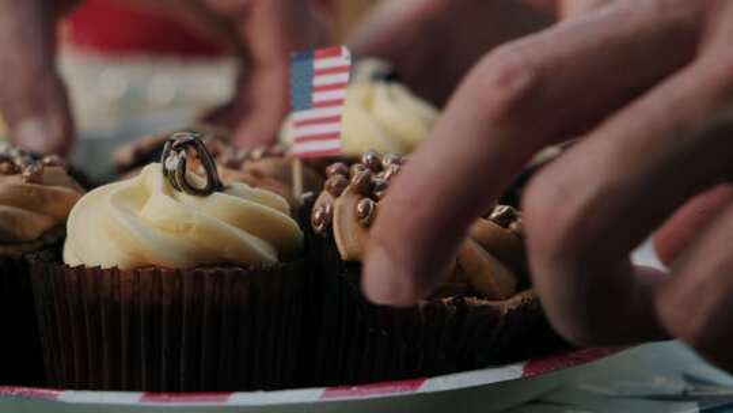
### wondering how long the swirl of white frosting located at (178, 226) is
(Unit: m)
around 0.058 m

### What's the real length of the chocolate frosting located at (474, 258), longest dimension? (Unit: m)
around 0.056 m

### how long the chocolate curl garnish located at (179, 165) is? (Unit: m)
around 0.017 m

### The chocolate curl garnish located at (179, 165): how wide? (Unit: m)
around 0.012 m

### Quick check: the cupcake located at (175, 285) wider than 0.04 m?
yes

